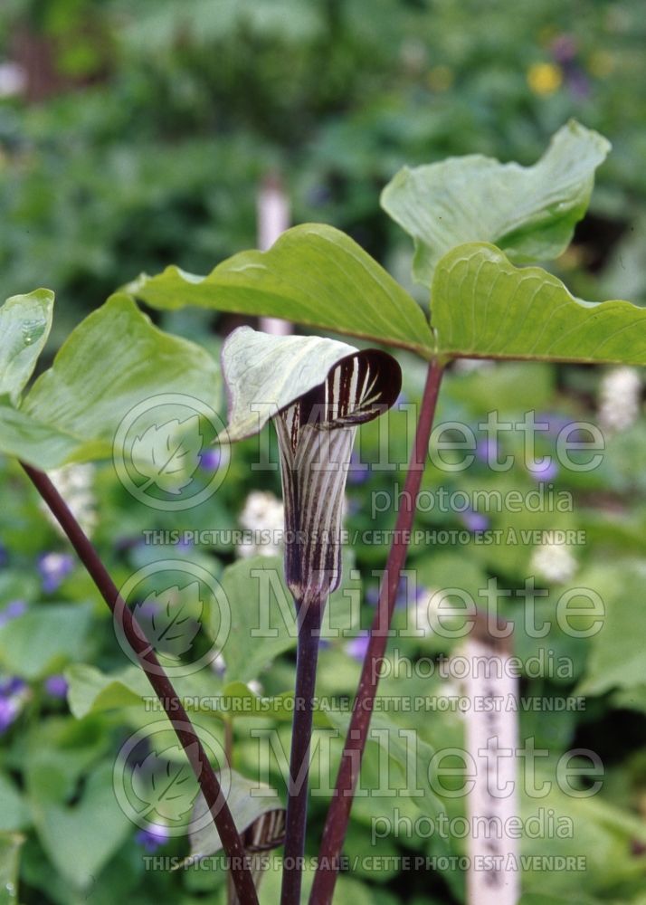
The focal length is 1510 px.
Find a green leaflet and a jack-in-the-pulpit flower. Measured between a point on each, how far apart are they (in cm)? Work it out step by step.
Green leaflet: at (304, 289), depth: about 57.6 cm
Jack-in-the-pulpit flower: at (307, 433), depth: about 50.7 cm
Difference in the image plane: about 5.6 cm
Depth difference = 57.6 - 50.7 = 6.9 cm
Straight-line distance = sqrt(difference in the image plane^2 + depth difference^2) = sqrt(5.6^2 + 6.9^2) = 8.9 cm
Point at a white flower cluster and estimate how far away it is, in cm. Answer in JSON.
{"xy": [75, 494], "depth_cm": 94.2}
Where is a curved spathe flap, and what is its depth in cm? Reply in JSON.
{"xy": [304, 381], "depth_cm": 45.9}
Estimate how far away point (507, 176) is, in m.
0.652
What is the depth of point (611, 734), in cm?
92.0
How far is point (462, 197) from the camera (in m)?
0.644
